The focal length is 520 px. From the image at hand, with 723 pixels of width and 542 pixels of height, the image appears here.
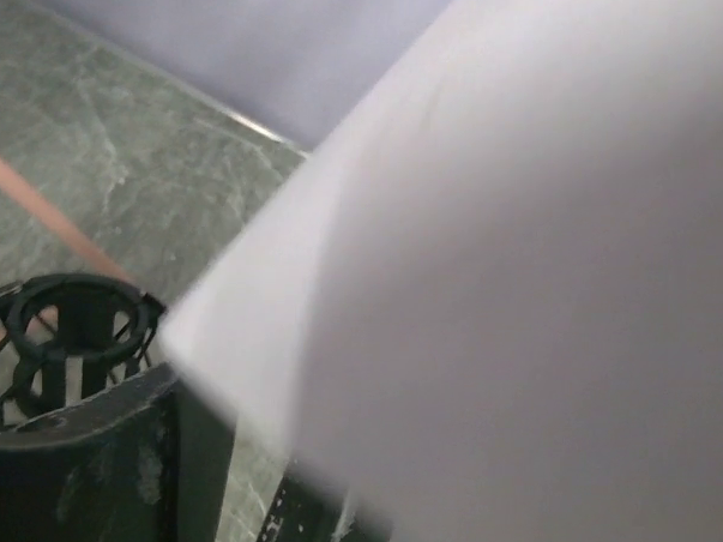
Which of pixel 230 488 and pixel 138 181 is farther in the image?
pixel 138 181

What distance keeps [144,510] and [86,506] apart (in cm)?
2.0

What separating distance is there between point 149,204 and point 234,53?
0.276 m

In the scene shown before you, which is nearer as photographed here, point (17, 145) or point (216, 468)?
point (216, 468)

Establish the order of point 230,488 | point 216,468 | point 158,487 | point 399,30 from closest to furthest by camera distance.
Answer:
point 158,487
point 216,468
point 230,488
point 399,30

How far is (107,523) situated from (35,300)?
0.606 feet

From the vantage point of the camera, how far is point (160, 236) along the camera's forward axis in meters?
0.588

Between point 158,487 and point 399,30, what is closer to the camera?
point 158,487

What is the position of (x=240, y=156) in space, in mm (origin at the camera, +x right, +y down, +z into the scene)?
(-166, -157, 706)

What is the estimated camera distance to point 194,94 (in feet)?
2.433

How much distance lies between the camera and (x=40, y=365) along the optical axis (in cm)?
20.0

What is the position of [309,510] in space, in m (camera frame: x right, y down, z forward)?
(-0.048, 0.223, 0.481)

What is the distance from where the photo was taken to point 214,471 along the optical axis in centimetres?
12.0

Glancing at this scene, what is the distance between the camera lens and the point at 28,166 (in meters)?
0.573

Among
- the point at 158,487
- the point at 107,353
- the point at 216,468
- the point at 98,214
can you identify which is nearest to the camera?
the point at 158,487

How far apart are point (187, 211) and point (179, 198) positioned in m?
0.023

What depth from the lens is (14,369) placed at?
0.665ft

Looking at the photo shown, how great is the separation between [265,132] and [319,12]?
0.596ft

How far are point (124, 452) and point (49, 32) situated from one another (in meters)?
0.823

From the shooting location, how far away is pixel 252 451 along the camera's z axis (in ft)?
1.628

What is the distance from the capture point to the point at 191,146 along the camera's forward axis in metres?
0.682

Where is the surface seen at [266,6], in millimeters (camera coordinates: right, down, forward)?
(-125, -347, 671)

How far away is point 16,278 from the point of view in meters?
0.498
